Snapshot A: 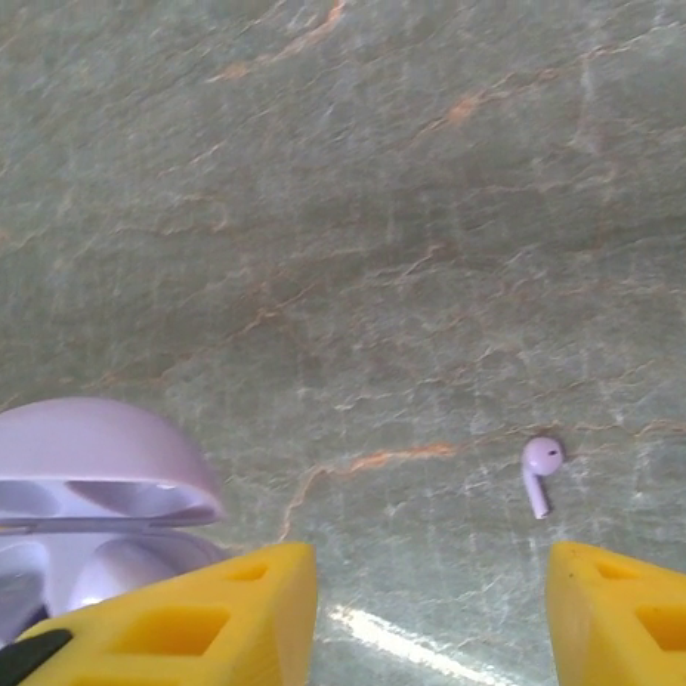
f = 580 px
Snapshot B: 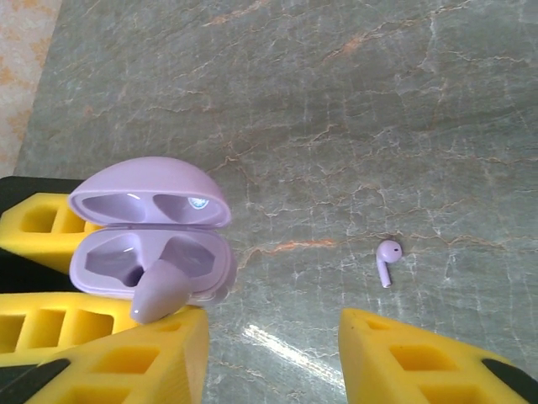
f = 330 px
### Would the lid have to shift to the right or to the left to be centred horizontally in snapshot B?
right

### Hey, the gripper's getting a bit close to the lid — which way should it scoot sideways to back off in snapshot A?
right

